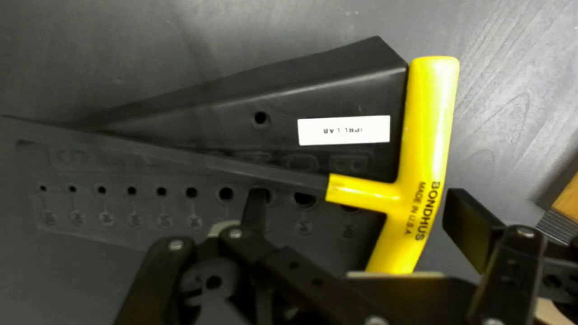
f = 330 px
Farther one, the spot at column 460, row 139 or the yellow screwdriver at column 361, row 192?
The spot at column 460, row 139
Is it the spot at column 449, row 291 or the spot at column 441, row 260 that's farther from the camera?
The spot at column 441, row 260
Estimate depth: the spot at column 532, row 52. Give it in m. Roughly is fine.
About 0.20 m
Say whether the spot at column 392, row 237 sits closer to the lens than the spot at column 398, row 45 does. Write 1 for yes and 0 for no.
1
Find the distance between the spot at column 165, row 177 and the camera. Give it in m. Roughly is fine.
About 0.16 m
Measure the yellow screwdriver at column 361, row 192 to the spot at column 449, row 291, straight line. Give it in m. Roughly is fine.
About 0.06 m
